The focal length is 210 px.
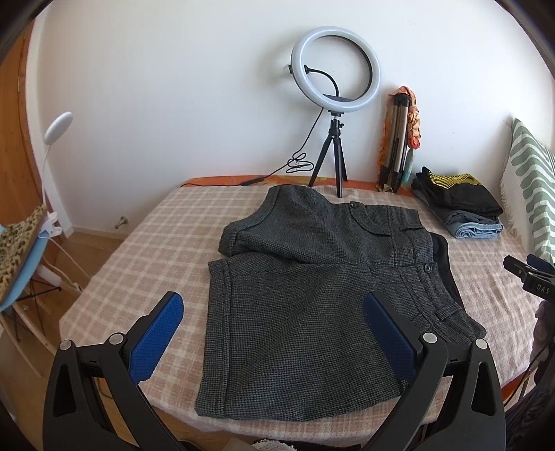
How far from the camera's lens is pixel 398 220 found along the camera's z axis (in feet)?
1.303

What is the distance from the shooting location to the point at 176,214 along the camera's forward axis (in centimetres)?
49.7

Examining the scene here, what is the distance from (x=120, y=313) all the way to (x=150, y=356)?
0.292m

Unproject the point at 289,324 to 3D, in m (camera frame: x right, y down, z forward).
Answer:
(0.019, 0.113, 0.238)

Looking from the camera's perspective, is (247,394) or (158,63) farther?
(158,63)

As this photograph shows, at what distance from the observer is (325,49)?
15.86 inches

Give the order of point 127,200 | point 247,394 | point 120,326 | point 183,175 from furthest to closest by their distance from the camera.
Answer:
point 127,200, point 183,175, point 120,326, point 247,394

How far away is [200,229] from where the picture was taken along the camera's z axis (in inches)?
17.18

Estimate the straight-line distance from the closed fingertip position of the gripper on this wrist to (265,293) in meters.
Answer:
0.167

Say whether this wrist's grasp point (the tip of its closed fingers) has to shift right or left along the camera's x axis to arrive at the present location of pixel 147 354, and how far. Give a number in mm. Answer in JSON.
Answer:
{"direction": "left", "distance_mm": 50}

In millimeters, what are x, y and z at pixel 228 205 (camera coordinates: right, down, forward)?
(-109, -58, 509)

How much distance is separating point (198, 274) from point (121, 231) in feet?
3.107

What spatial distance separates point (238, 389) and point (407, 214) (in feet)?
1.468

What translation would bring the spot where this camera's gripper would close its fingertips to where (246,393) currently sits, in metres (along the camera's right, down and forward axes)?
(-0.027, 0.127, 0.034)

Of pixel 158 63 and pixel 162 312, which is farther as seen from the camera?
pixel 158 63

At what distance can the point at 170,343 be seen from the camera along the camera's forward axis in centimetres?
23.1

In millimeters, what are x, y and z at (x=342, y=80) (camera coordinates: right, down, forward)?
(185, -403, 452)

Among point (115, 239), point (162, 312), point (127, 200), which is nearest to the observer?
point (162, 312)

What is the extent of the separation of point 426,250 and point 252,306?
0.305m

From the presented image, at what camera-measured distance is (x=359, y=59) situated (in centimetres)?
40.2

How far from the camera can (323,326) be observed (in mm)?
231

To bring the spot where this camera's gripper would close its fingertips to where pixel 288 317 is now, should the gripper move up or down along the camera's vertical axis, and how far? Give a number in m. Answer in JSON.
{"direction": "down", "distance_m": 0.074}

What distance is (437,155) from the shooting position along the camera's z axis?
20.16 inches

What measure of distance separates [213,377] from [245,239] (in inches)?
8.30

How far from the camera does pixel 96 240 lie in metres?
0.985

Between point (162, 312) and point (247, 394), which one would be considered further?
point (247, 394)

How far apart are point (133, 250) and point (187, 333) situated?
254 mm
